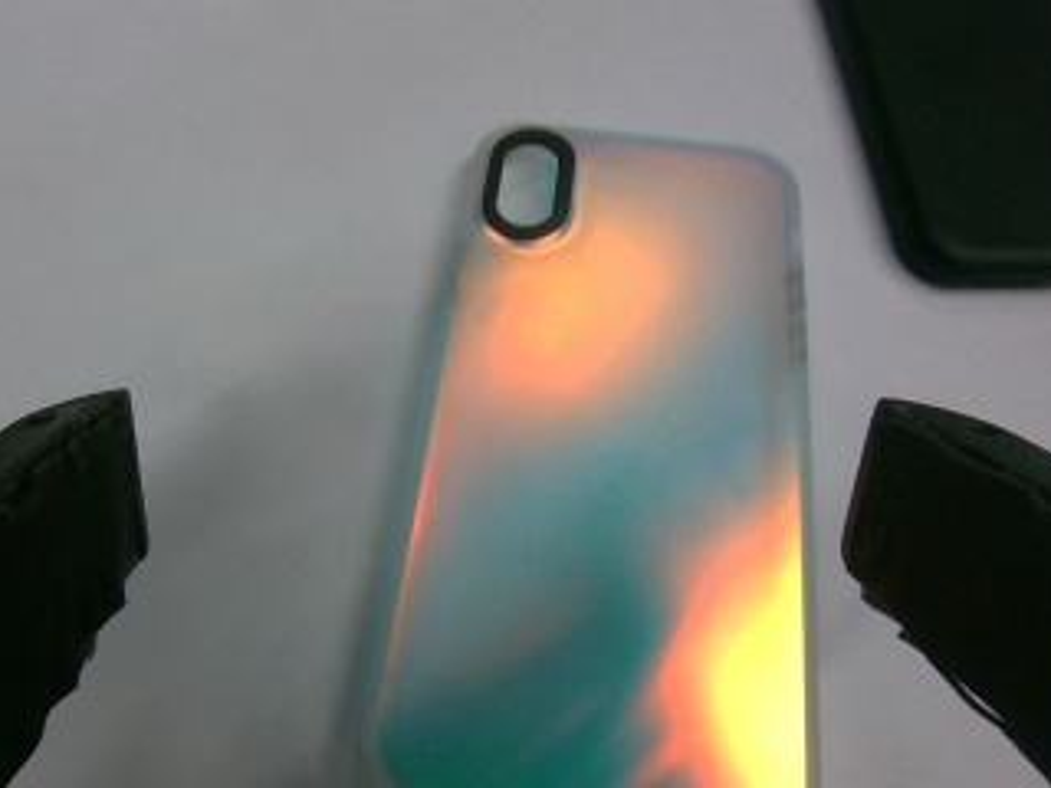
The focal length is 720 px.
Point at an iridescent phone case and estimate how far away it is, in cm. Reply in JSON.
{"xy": [589, 658], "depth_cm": 12.9}
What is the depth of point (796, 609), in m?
0.13
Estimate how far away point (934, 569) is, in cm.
7.5
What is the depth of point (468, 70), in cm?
18.7
